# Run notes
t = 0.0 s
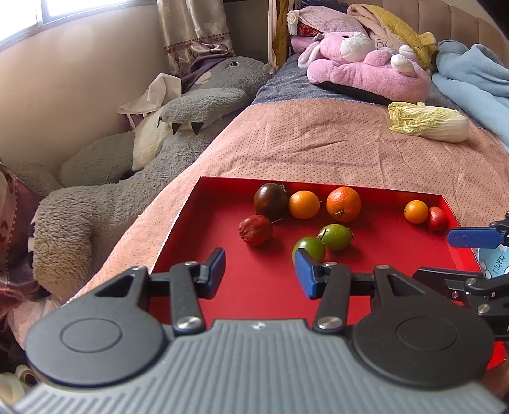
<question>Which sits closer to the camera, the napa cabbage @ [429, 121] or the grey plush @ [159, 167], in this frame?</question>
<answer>the napa cabbage</answer>
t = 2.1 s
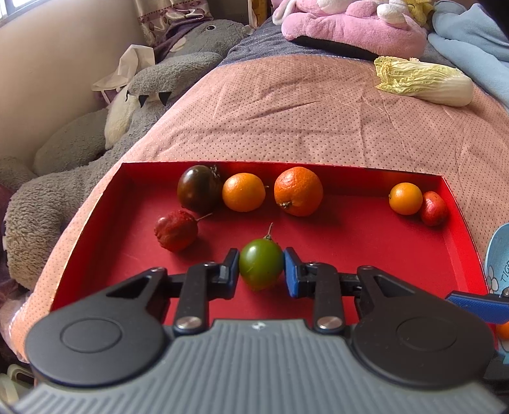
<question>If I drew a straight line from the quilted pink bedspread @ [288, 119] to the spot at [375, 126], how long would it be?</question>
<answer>approx. 122 millimeters</answer>
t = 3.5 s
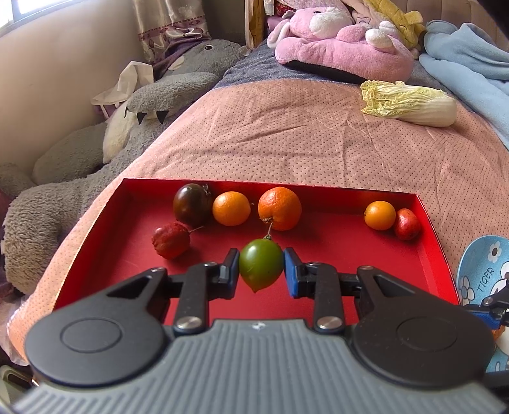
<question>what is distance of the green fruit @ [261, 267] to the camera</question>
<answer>approx. 136 millimeters</answer>
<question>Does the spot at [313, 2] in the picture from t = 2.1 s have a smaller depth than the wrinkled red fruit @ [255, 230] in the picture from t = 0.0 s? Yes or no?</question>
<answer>no</answer>
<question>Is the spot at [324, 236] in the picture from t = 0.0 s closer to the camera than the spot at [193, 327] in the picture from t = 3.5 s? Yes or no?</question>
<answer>no</answer>
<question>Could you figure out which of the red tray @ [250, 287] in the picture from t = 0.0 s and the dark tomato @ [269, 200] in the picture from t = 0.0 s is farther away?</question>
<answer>the dark tomato</answer>
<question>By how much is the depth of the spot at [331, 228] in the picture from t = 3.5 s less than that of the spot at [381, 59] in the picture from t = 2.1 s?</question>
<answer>109 millimeters</answer>
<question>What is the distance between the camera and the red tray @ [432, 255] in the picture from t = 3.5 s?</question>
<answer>approx. 181 millimeters</answer>
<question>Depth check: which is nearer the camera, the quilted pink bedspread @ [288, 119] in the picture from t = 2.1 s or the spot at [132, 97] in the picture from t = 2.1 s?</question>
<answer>the quilted pink bedspread @ [288, 119] in the picture from t = 2.1 s</answer>
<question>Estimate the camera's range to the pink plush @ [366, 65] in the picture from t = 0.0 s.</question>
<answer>approx. 499 millimeters</answer>
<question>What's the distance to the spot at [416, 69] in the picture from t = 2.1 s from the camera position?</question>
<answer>approx. 299 millimeters</answer>
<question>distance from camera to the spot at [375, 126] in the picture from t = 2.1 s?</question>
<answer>approx. 283 millimeters</answer>
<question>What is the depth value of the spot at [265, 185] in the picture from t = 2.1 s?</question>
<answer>approx. 220 millimeters</answer>
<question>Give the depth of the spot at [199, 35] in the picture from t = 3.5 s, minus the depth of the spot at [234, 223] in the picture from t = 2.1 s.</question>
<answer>842 millimeters</answer>
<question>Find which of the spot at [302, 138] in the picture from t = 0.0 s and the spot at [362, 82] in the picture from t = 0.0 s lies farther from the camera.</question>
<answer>the spot at [362, 82] in the picture from t = 0.0 s</answer>
